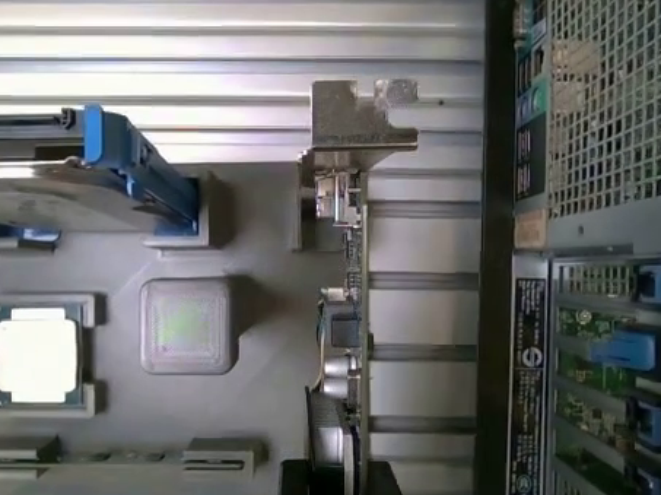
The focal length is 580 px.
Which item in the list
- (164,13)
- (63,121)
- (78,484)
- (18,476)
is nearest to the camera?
(63,121)

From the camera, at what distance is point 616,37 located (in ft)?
0.688

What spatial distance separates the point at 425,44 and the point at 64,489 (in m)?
0.315

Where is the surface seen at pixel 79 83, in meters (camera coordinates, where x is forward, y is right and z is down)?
(0.317, -0.143, -0.093)

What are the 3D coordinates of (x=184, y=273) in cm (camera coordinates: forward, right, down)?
(31.0, -8.0, 1.4)

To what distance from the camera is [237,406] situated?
0.307 m

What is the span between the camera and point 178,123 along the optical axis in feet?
1.045

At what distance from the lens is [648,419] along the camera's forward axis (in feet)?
0.579

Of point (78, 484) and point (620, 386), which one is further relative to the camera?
point (78, 484)

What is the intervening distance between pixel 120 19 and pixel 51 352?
18.9 centimetres

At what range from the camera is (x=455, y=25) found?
32.7cm

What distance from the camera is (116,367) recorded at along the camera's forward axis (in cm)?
30.4

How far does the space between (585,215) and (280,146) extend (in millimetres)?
162

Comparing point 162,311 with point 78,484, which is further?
point 78,484

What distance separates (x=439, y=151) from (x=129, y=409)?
0.727 ft

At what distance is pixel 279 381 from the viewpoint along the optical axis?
0.309 m

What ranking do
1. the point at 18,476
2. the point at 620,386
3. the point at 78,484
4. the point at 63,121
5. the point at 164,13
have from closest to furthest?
the point at 63,121, the point at 620,386, the point at 18,476, the point at 78,484, the point at 164,13

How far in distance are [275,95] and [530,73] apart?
13.3cm

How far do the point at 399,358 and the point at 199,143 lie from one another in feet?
0.534

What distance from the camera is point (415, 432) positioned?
0.318m

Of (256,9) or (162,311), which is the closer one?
(162,311)

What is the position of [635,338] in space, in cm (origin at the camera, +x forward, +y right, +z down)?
(18.3, 9.4, 2.8)

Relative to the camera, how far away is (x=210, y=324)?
0.170 meters
